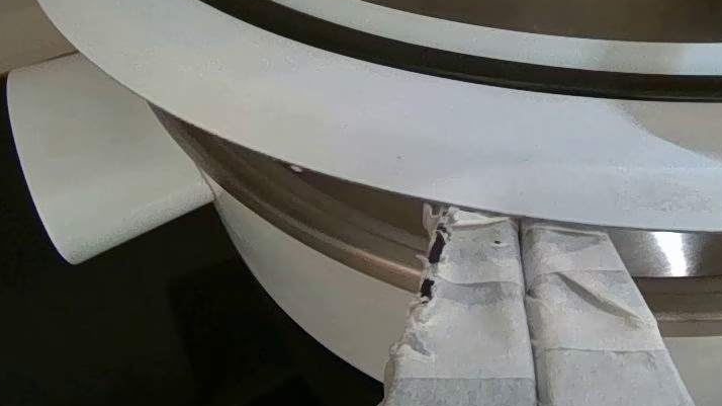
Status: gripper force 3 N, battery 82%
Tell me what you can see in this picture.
Two gripper fingers wrapped in worn, pale tape are up against the rim of a round white object with a metallic band below the rim and a white part sticking out on the left.

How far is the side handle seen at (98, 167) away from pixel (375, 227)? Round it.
Approximately 10 cm.

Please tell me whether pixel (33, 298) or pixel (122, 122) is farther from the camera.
Pixel (33, 298), I'd say.

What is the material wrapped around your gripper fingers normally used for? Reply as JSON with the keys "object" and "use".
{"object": "tape", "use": "sticking to or covering surfaces"}

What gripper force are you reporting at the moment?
3 N

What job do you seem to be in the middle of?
Possibly handling a lid or rim

